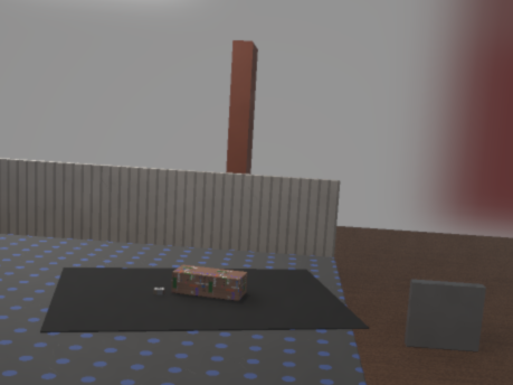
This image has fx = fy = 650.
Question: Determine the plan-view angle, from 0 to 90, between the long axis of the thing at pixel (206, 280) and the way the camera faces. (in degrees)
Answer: roughly 77 degrees

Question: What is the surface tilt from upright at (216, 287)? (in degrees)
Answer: roughly 0 degrees

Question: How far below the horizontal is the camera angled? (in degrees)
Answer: roughly 7 degrees

